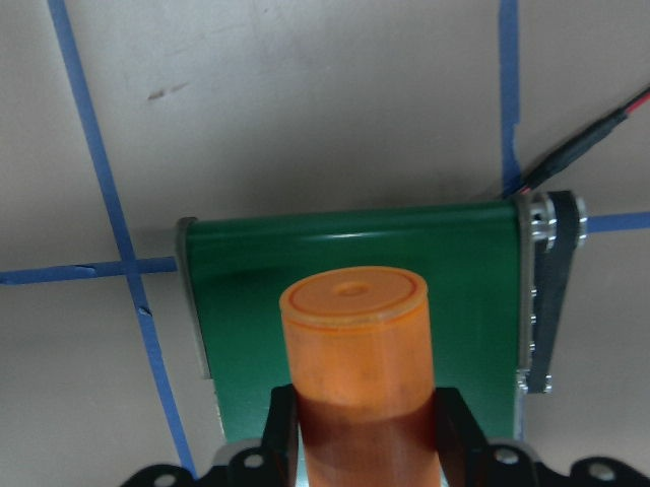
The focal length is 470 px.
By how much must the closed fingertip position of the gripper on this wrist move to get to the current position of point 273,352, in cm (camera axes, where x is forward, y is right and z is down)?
(7.1, -3.9, -0.5)

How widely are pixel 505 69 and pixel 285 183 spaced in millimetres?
134

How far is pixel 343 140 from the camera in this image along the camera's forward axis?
267mm

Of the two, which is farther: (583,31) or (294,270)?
(583,31)

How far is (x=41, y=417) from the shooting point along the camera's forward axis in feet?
1.163

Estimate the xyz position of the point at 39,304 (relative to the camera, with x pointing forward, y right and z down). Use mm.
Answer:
(321, -197, 41)

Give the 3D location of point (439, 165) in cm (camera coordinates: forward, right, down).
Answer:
(26.7, 6.3, -4.5)

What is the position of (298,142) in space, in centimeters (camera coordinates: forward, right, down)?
(27.0, -1.7, -5.9)

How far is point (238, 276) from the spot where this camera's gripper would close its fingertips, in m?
0.090

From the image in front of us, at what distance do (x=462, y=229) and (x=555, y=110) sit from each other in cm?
10.3

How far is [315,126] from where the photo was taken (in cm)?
26.6

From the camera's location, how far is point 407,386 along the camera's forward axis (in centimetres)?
13.6

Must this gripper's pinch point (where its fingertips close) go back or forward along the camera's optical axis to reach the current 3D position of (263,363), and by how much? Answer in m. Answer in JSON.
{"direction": "forward", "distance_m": 0.073}

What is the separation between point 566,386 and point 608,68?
7.68 inches

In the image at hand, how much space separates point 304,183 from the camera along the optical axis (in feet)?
0.908

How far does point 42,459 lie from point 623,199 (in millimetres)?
449

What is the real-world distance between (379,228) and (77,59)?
19.9 cm

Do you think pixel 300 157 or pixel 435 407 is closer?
pixel 435 407

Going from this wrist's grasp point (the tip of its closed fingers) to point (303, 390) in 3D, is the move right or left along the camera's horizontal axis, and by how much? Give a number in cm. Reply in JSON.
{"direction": "left", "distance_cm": 2.0}

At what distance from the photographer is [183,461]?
35.6cm

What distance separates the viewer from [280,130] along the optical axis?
0.268 meters

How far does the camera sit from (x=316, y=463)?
0.481 ft

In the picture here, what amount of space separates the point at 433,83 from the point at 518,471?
20.3cm

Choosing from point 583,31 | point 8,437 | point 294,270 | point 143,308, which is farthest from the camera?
point 8,437

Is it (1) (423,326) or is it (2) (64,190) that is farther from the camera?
(2) (64,190)

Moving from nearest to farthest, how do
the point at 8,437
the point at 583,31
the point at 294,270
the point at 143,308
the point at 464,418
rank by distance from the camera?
the point at 464,418 < the point at 294,270 < the point at 583,31 < the point at 143,308 < the point at 8,437

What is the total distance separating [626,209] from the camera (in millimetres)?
266
